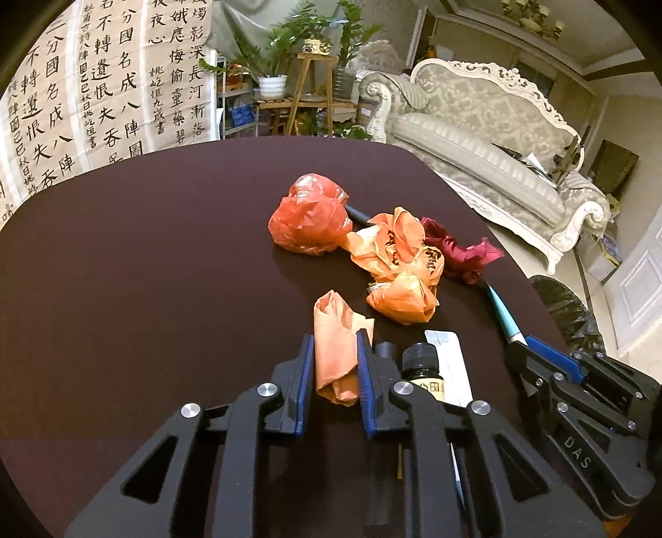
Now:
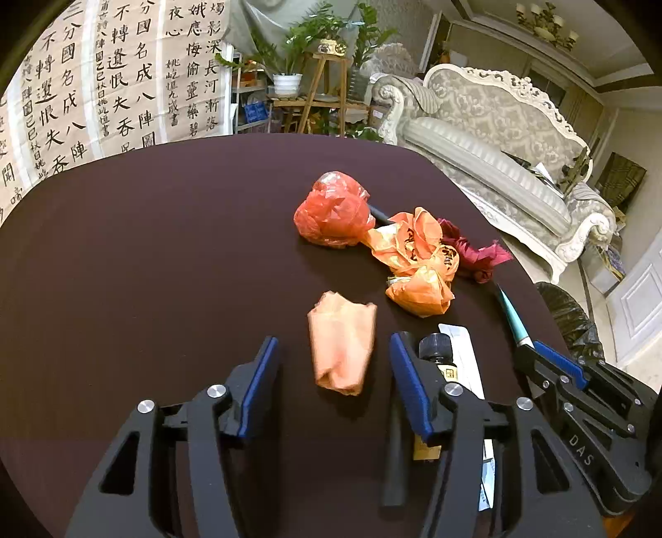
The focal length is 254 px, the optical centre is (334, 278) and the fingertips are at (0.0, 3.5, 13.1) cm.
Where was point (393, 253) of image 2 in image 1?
[373, 257]
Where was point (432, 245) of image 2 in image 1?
[414, 247]
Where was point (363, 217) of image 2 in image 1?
[339, 222]
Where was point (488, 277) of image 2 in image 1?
[477, 277]
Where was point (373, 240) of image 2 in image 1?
[352, 244]
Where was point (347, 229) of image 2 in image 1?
[323, 235]
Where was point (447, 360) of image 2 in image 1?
[432, 372]
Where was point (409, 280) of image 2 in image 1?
[389, 286]
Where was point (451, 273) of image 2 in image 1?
[435, 276]
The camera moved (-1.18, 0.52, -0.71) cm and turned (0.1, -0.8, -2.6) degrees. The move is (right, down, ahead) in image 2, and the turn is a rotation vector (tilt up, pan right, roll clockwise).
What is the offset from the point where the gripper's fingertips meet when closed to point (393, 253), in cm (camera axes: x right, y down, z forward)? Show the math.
Same point in image 1: (373, 257)
Lens distortion: too large to triangulate
Depth ≈ 16.6 cm
Right of the camera ≈ 4.0 cm
Down from the camera ≈ -1.7 cm
From the fingertips = (right, down, depth) - fingertips = (4.0, -1.7, 16.6) - (0.0, 3.5, 13.1) = (4.0, -5.2, 3.5) cm
Would the fingertips close on that exact spot? no
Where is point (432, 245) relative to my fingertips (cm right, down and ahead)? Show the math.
Same point in image 1: (414, 247)
Lens distortion: too large to triangulate
Depth ≈ 15.3 cm
Right of the camera ≈ 6.3 cm
Down from the camera ≈ -2.2 cm
From the fingertips = (right, down, depth) - fingertips = (6.3, -2.2, 15.3) - (0.0, 3.5, 13.1) = (6.3, -5.7, 2.2) cm
Would the fingertips close on that exact spot? no
